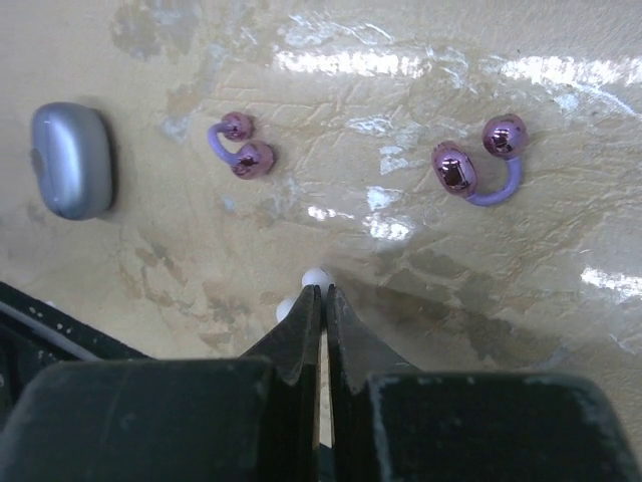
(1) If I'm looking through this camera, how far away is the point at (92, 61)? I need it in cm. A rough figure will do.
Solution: It's roughly 21 centimeters from the lens.
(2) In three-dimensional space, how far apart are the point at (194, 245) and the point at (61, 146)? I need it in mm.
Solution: 84 millimeters or so.
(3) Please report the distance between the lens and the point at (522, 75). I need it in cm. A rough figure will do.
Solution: Somewhere near 12 centimeters.
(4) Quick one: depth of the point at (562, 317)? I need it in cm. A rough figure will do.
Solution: Roughly 13 centimeters from the viewpoint.
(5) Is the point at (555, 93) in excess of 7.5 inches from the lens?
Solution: Nope.
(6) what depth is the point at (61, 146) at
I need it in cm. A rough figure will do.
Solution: About 20 centimeters.
